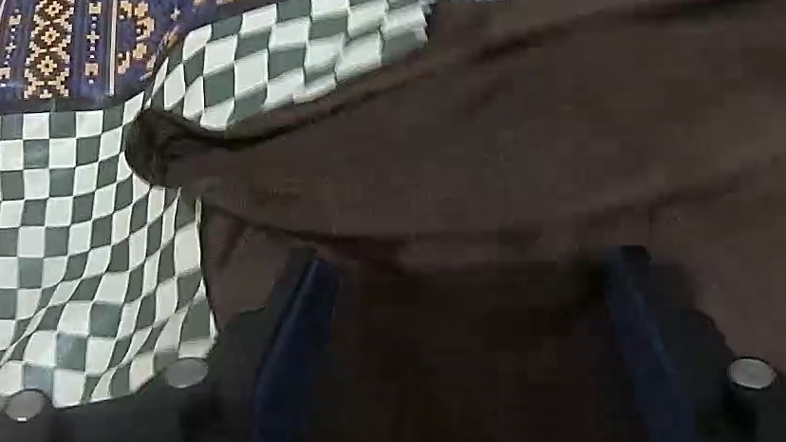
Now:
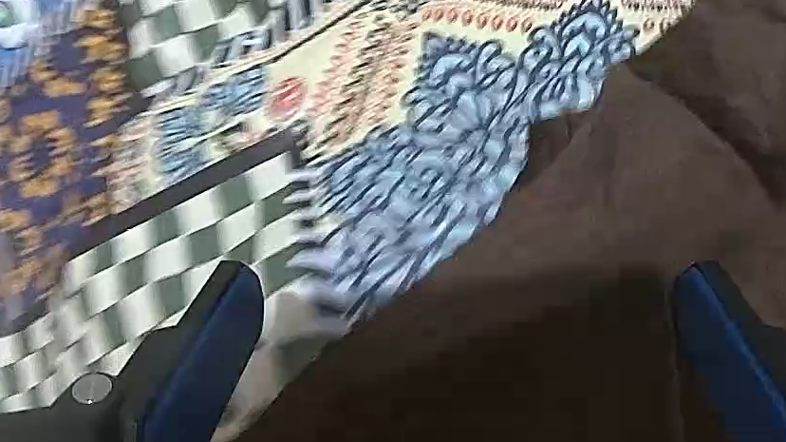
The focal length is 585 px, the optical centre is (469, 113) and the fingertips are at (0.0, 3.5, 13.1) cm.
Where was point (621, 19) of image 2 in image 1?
out of view
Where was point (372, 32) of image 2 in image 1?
out of view
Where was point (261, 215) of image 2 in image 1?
[391, 7]
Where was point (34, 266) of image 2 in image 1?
[145, 51]
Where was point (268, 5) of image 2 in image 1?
out of view
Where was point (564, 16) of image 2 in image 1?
out of view
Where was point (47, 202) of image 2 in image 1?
out of view
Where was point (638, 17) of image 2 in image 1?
out of view
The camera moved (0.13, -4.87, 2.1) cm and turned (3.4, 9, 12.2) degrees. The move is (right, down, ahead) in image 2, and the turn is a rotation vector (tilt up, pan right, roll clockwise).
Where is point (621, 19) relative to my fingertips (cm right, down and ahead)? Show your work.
In image 1: out of view, so can't triangulate
Estimated depth ≈ 17.5 cm
Right of the camera ≈ 4.7 cm
Down from the camera ≈ -2.9 cm
Offset = (right, down, depth) - fingertips = (4.7, -2.9, 17.5) - (0.0, 3.5, 13.1) = (4.7, -6.4, 4.4) cm
Between the fingers? no
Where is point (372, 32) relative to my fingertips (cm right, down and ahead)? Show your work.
In image 1: out of view, so can't triangulate
Estimated depth ≈ 20.7 cm
Right of the camera = (x - centre x) * depth / focal length = (372 - 469) * 20.7 / 585 = -3.4 cm
Down from the camera = (y - centre y) * depth / focal length = (32 - 113) * 20.7 / 585 = -2.9 cm
Offset = (right, down, depth) - fingertips = (-3.4, -2.9, 20.7) - (0.0, 3.5, 13.1) = (-3.4, -6.4, 7.6) cm
Between the fingers? no
